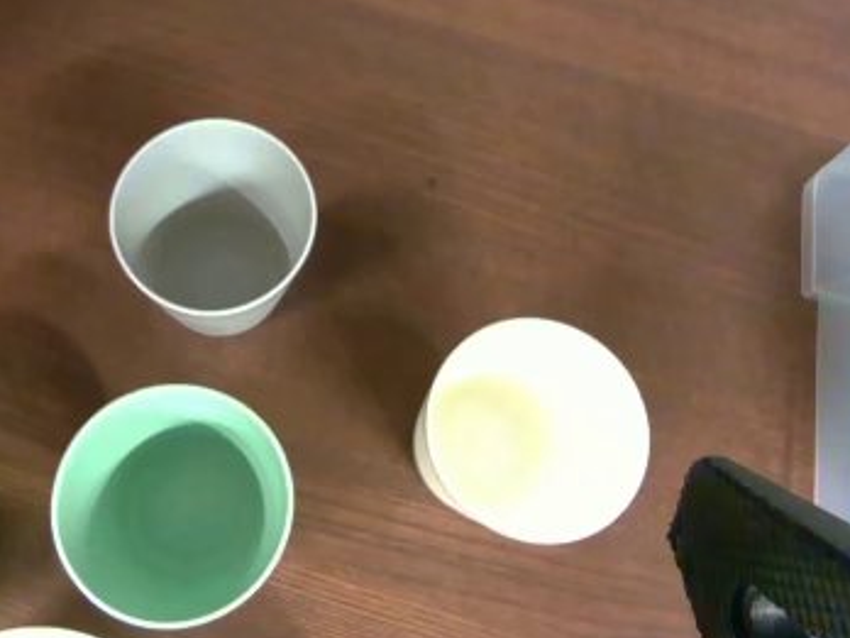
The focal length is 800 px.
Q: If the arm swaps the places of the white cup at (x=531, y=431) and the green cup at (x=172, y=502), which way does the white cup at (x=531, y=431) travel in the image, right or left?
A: Left
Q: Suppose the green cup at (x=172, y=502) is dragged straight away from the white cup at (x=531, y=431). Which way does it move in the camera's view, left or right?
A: Left
